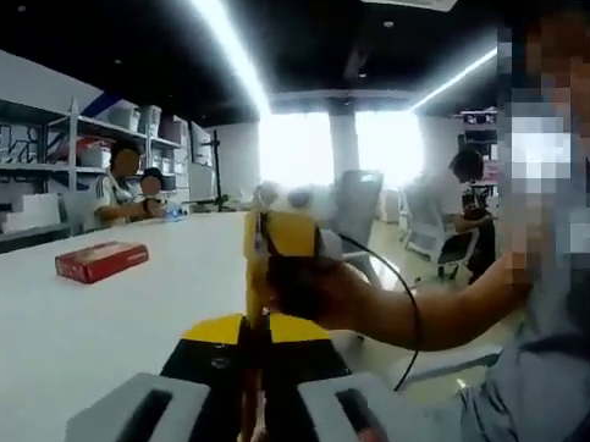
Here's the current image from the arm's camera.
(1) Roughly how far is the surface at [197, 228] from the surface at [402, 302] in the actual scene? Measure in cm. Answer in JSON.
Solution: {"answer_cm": 118.2}
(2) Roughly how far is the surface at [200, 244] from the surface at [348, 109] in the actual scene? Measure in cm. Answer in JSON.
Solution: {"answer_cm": 497.6}
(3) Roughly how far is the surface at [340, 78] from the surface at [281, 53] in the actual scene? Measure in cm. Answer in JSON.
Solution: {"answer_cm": 134.5}
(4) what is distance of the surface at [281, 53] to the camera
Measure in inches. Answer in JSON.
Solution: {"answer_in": 121.5}
